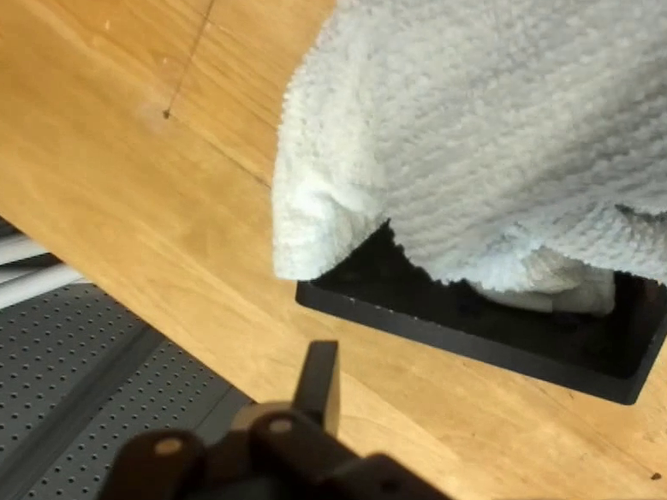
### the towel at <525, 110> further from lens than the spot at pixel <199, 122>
No

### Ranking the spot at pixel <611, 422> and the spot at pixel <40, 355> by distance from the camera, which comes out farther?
The spot at pixel <40, 355>

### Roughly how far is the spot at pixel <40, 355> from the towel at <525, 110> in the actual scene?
About 106.6 cm

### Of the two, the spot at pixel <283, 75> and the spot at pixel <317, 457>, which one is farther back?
The spot at pixel <283, 75>

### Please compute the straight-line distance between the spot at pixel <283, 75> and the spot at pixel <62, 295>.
About 94.7 cm

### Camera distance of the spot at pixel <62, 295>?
About 117.1 cm

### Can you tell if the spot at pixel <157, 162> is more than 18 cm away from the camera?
Yes

